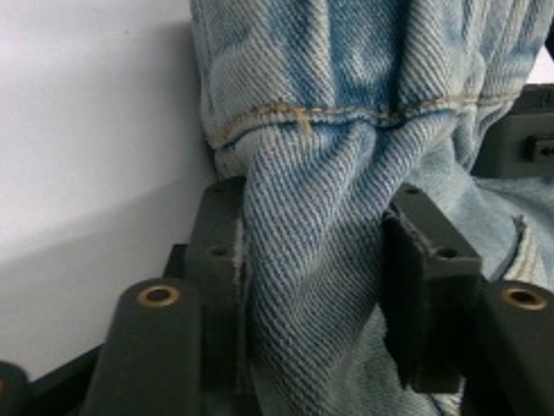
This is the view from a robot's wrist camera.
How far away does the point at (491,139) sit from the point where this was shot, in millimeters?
approx. 169 mm

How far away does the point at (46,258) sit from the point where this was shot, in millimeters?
approx. 89 mm

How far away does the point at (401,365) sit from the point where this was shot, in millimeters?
approx. 86 mm

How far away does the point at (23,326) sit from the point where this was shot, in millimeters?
approx. 83 mm

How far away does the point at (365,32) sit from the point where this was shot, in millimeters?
approx. 95 mm

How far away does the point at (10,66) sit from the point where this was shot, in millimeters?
approx. 98 mm

